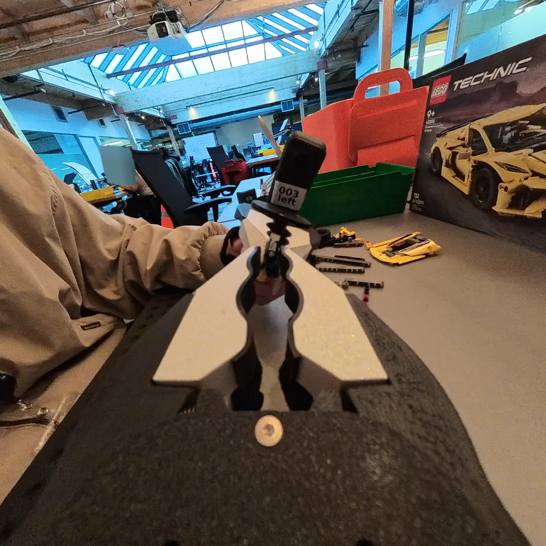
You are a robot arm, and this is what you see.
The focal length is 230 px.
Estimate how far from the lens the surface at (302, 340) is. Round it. 7 centimeters
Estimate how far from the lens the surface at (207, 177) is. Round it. 500 centimeters
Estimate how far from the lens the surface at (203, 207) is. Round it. 112 centimeters
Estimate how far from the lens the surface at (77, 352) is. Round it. 33 centimeters
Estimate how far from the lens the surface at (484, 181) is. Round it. 39 centimeters
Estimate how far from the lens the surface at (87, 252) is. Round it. 37 centimeters
